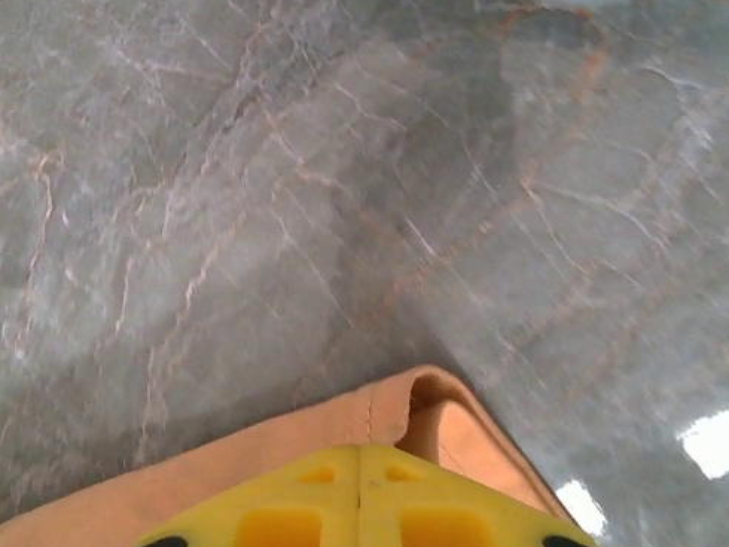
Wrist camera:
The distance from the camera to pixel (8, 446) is 159 millimeters.
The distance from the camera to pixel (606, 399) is 133 millimeters.
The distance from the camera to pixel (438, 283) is 132 millimeters.
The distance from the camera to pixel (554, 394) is 135 millimeters.
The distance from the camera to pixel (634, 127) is 119 millimeters.
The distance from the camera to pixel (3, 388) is 154 millimeters.
